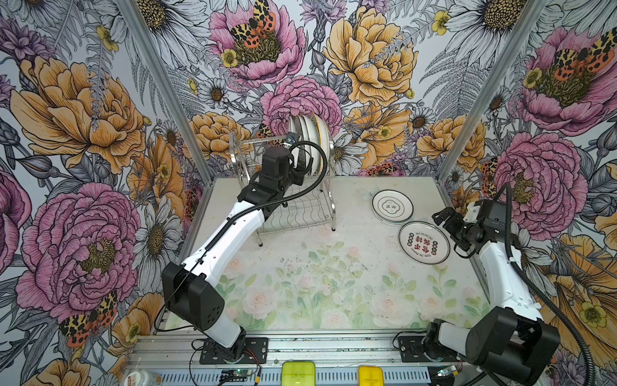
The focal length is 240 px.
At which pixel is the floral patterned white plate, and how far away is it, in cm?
(420, 240), 100.8 cm
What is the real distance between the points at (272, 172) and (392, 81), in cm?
64.8
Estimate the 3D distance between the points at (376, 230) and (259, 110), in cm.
69.8
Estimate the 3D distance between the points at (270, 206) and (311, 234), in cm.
50.1
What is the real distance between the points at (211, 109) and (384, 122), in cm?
72.1
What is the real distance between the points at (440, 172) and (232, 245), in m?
1.135
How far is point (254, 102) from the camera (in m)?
0.972
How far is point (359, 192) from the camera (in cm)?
119.6
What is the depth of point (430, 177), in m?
1.271
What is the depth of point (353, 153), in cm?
117.3
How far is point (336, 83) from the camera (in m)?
0.925
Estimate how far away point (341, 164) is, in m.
1.227
